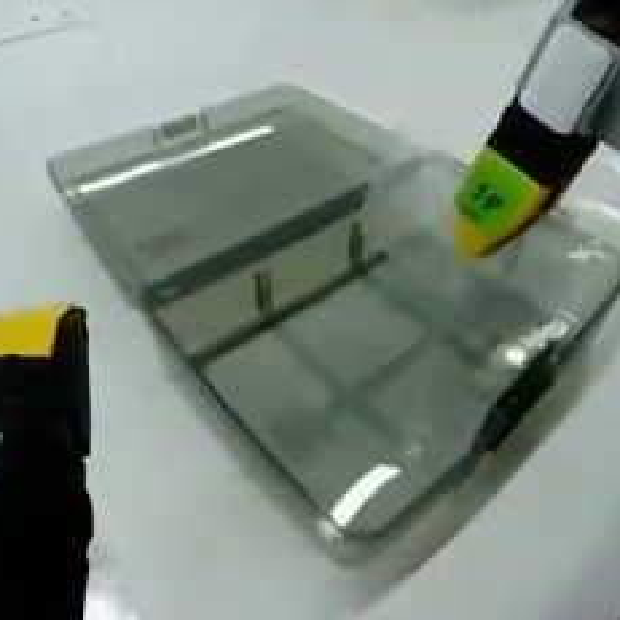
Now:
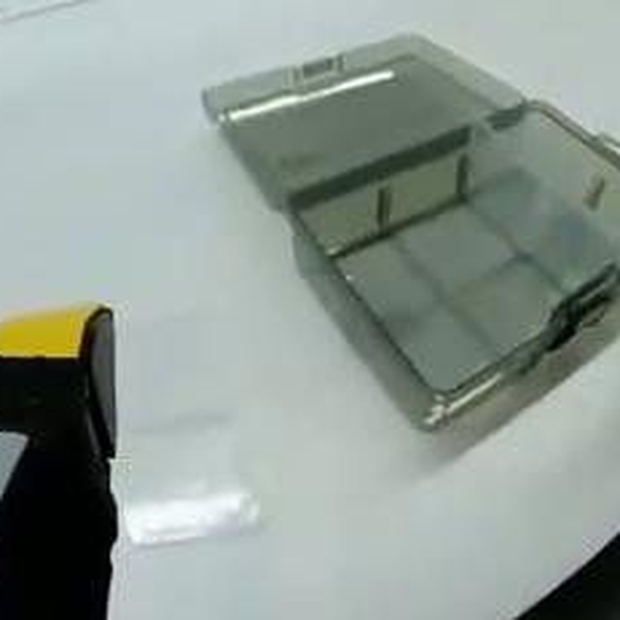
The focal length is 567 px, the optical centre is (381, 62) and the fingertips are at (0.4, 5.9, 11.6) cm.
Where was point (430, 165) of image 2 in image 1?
[318, 235]
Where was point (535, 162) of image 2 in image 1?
[439, 222]
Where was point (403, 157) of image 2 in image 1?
[287, 228]
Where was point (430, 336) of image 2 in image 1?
[330, 450]
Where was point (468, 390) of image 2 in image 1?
[390, 509]
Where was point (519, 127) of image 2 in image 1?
[415, 183]
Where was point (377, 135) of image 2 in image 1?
[253, 204]
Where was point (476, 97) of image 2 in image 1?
[362, 152]
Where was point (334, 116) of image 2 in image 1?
[201, 184]
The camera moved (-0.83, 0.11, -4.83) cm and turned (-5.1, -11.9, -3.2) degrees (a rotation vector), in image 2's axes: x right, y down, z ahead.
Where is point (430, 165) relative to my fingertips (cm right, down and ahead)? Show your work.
Same point in image 1: (318, 235)
Lens distortion: too large to triangulate
Estimated depth: about 29.1 cm
Right of the camera = (x - centre x) * depth / focal length = (430 - 381) * 29.1 / 567 = 2.5 cm
Down from the camera = (y - centre y) * depth / focal length = (165 - 62) * 29.1 / 567 = 5.3 cm
From the fingertips = (right, down, depth) - fingertips = (2.5, 5.3, 29.1) - (0.4, 5.9, 11.6) = (2.1, -0.6, 17.5) cm
Between the fingers? no
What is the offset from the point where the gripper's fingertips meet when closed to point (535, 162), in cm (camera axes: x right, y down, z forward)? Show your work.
Same point in image 1: (439, 222)
Lens distortion: too large to triangulate
Estimated depth: about 32.3 cm
Right of the camera: about 9.1 cm
Down from the camera: about 5.9 cm
From the fingertips = (right, down, depth) - fingertips = (9.1, 5.9, 32.3) - (0.4, 5.9, 11.6) = (8.7, 0.0, 20.7) cm
Between the fingers? no
